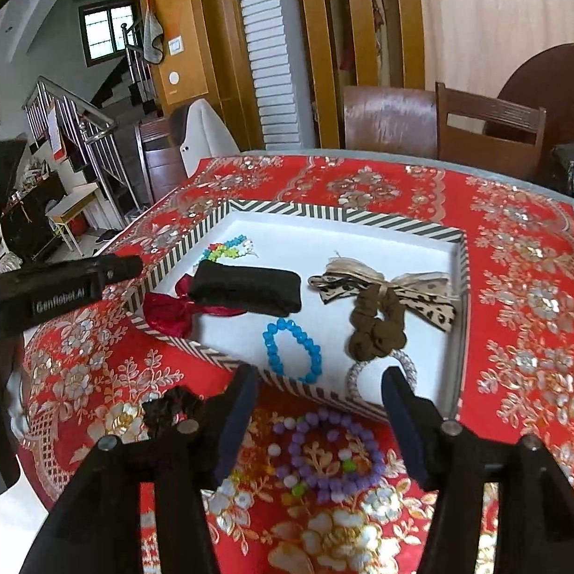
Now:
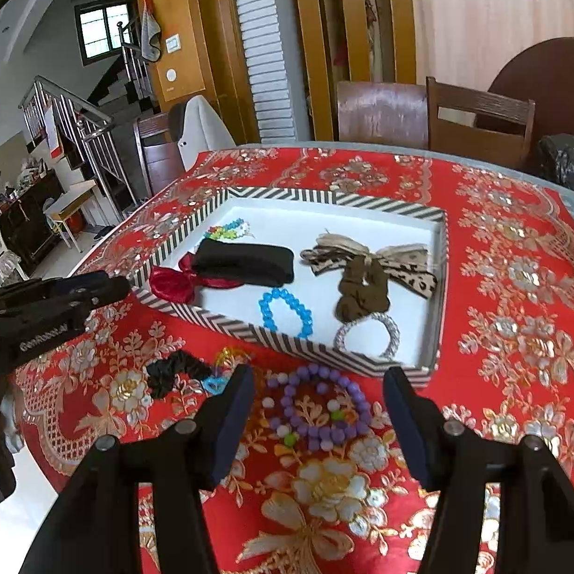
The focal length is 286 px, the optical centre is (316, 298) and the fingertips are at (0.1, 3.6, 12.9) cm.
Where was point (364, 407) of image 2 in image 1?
[378, 457]
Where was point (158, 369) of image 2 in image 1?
[154, 411]
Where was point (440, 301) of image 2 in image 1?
[461, 336]
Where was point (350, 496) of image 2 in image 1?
[360, 547]
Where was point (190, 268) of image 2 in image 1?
[187, 295]
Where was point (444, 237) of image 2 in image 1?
[463, 262]
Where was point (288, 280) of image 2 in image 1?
[295, 310]
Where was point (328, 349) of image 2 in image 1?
[340, 395]
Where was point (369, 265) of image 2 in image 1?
[384, 294]
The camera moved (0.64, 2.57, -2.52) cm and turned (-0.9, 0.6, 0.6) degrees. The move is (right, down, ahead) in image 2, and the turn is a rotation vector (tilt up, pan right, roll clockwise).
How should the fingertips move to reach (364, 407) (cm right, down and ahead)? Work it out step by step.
In image 1: (378, 457)
Lens distortion: too large to triangulate
Estimated depth ≈ 19.9 cm
Right of the camera ≈ 3.6 cm
Down from the camera ≈ 8.1 cm
From the fingertips = (right, down, depth) - fingertips = (3.6, 8.1, 19.9) - (0.1, 3.6, 12.9) = (3.5, 4.5, 7.0) cm
Between the fingers? no
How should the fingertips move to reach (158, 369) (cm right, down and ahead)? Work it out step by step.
In image 1: (154, 411)
Lens distortion: too large to triangulate
Estimated depth ≈ 22.4 cm
Right of the camera ≈ -14.2 cm
Down from the camera ≈ 6.5 cm
From the fingertips = (right, down, depth) - fingertips = (-14.2, 6.5, 22.4) - (0.1, 3.6, 12.9) = (-14.3, 2.9, 9.5) cm
Between the fingers? no
